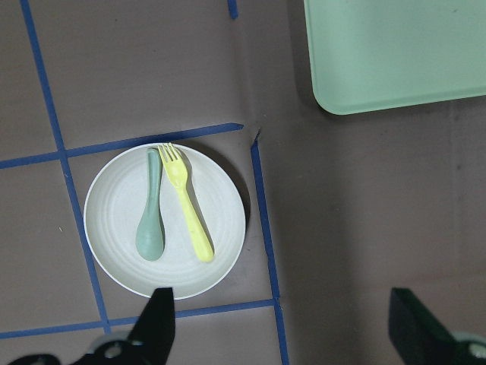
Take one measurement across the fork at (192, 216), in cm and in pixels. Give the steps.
Actual size ≈ 15.8 cm
Edge pixels: (166, 144), (209, 261)
Apparent size = √((209 - 166)² + (261 - 144)²) = 125 px
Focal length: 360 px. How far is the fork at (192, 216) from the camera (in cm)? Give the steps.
Distance from the camera = focal length × actual size / apparent size = 360 × 15.8 / 125 = 45.5 cm
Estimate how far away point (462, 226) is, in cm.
45.3
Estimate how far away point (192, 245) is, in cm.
46.6
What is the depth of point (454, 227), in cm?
45.4
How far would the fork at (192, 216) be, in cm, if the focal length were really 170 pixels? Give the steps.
Distance from the camera = focal length × actual size / apparent size = 170 × 15.8 / 125 = 21.5 cm
